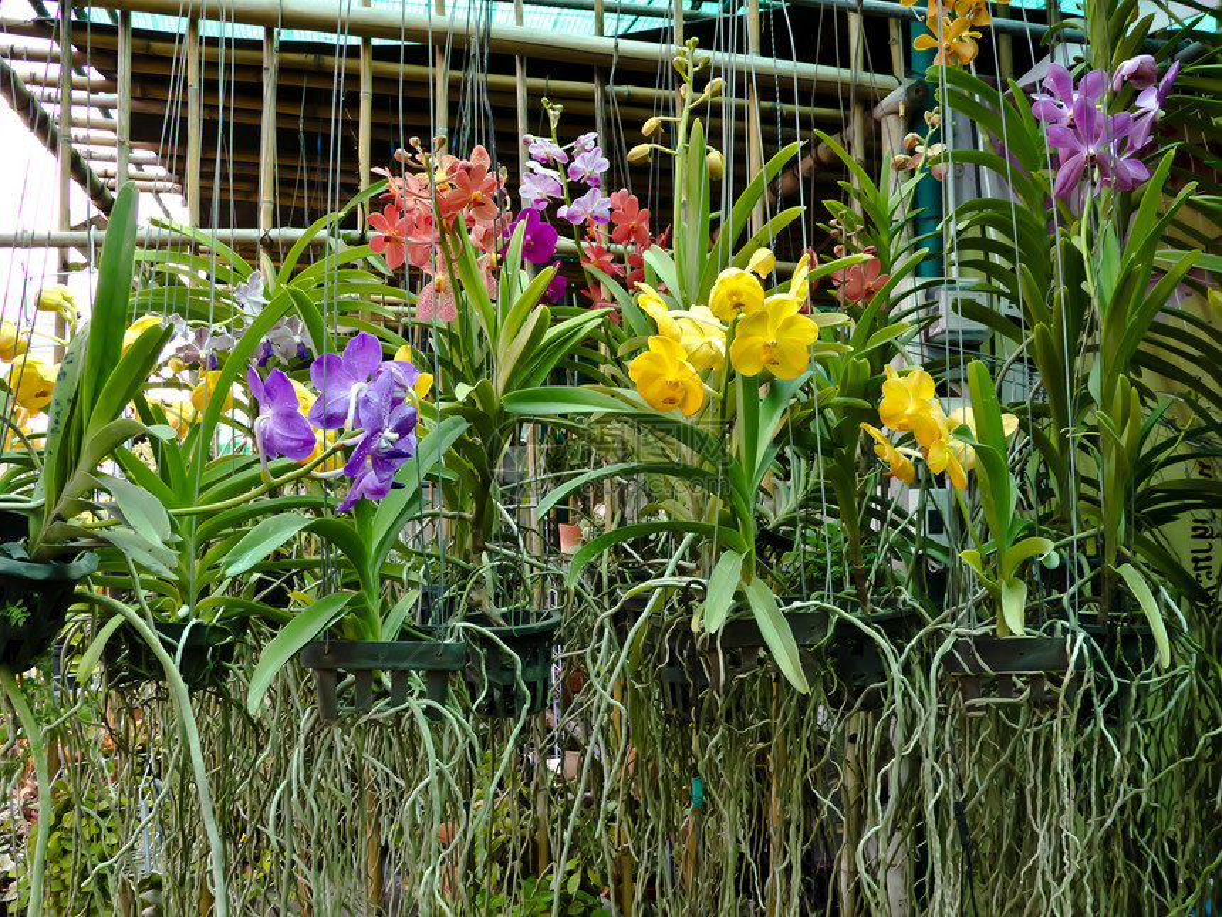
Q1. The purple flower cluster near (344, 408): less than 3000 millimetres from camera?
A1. Yes

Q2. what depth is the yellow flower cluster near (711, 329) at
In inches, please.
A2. 70.6 inches

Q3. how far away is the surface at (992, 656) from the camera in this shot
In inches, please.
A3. 67.8 inches

